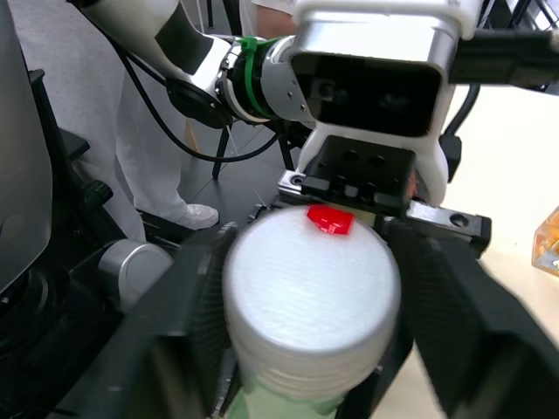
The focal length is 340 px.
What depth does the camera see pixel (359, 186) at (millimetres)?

119 millimetres

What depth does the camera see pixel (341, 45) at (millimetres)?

96 millimetres

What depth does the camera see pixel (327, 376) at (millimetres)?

72 millimetres

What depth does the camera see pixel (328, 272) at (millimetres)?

80 millimetres

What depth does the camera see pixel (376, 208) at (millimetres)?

114 millimetres

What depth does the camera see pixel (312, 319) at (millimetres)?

72 millimetres

